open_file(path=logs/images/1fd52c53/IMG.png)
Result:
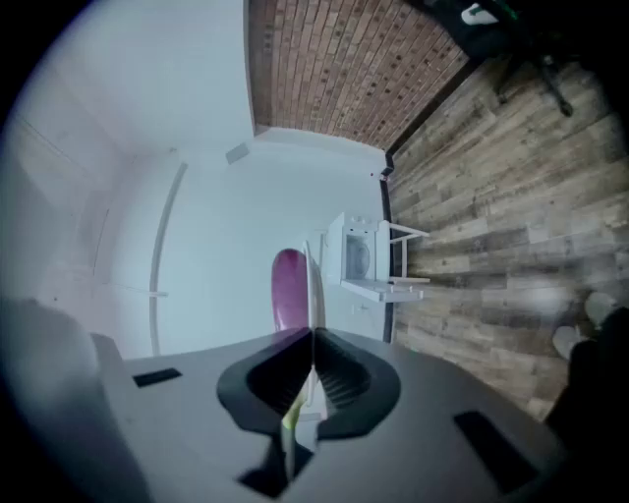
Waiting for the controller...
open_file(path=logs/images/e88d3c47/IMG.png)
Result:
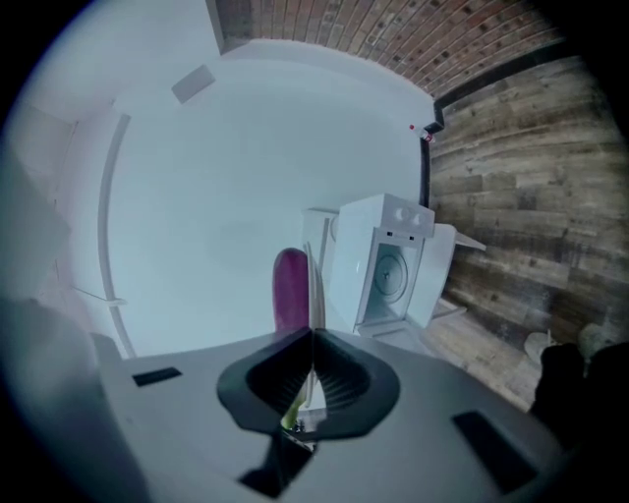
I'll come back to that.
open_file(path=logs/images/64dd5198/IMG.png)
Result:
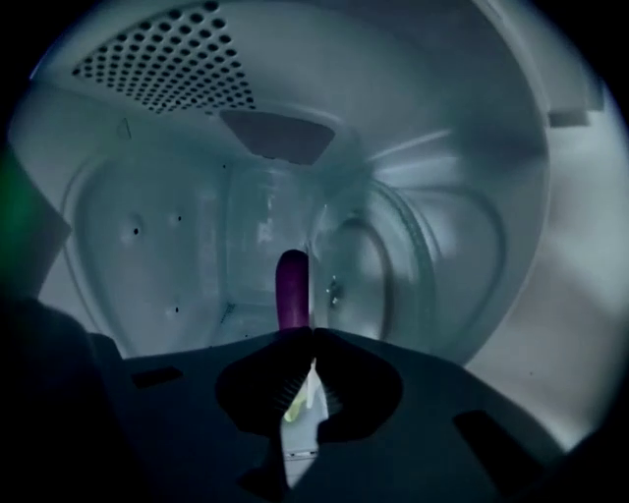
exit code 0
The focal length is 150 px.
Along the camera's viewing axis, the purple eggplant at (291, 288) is 5.5 inches out.
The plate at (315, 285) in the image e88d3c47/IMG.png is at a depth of 5.0 inches.
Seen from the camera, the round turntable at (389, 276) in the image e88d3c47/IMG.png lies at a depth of 24.0 inches.
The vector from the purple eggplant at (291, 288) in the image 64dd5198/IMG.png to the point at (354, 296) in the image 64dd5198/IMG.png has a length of 2.7 inches.
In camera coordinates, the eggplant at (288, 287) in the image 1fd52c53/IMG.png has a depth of 5.6 inches.
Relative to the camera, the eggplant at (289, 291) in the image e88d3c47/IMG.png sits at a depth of 5.4 inches.
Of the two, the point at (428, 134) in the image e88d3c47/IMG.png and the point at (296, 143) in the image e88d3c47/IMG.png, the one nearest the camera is the point at (296, 143) in the image e88d3c47/IMG.png.
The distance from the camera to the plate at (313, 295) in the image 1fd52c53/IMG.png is 4.9 inches.
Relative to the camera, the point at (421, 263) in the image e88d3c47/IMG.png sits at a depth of 19.4 inches.
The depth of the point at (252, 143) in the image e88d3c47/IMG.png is 22.9 inches.
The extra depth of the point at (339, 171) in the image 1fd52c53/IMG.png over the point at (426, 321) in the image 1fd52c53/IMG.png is 19.0 inches.
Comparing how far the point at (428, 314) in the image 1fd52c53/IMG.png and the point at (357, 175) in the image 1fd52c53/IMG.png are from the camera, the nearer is the point at (428, 314) in the image 1fd52c53/IMG.png.
